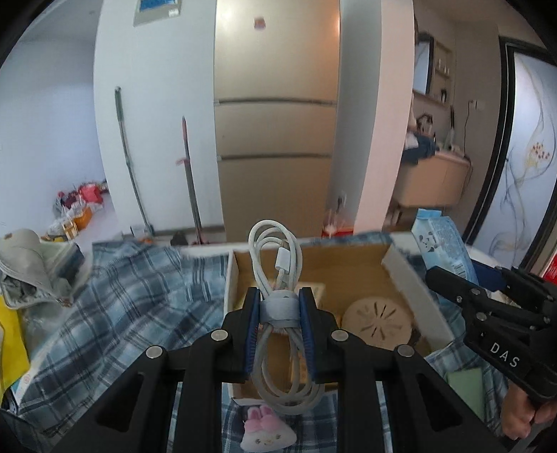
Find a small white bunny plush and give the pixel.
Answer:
(267,432)

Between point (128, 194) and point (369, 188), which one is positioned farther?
point (128, 194)

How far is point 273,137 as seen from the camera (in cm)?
87.1

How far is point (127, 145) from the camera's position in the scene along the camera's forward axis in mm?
1158

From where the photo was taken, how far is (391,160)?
1.101 metres

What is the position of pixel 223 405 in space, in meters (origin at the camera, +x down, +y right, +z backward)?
(0.169, -0.053, -0.151)

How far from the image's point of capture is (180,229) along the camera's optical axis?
1598 mm

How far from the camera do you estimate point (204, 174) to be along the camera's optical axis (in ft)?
4.600

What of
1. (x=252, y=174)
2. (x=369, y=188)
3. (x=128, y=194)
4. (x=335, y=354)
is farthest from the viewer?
(x=128, y=194)

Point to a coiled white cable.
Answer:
(278, 260)

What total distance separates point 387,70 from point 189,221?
1648 mm

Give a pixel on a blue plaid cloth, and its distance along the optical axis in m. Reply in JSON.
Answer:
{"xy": [130, 299], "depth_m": 0.215}

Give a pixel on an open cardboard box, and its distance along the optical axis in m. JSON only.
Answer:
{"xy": [403, 278], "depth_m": 0.269}

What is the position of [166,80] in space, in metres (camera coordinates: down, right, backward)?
(-0.911, -0.688, -1.002)

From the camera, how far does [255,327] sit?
89 millimetres

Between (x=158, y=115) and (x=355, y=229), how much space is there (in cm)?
146.9

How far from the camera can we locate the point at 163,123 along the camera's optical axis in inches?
45.34

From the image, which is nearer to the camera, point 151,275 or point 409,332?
point 409,332

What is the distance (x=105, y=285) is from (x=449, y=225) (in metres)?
0.390

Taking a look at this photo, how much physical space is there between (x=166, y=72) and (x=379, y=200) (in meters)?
1.557

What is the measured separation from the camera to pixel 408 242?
0.390 meters

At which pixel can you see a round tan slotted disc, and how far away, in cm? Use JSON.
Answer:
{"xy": [377, 321], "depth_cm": 20.3}
